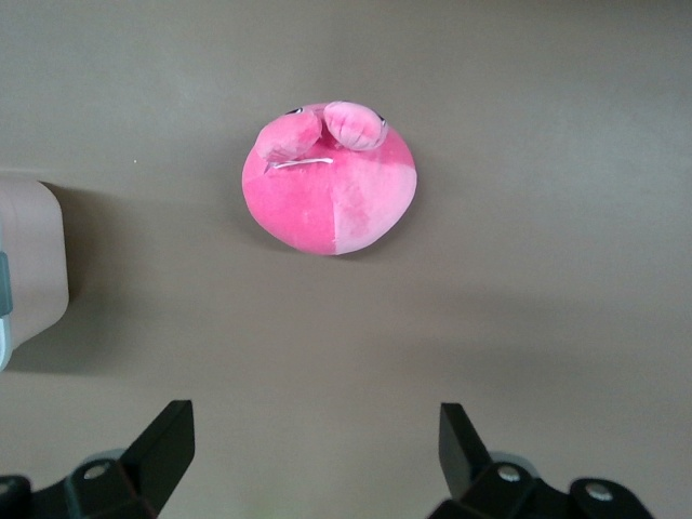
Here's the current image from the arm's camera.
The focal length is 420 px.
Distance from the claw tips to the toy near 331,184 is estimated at 25.5cm.
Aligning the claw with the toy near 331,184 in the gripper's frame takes 0.3cm left and 10.4cm up.
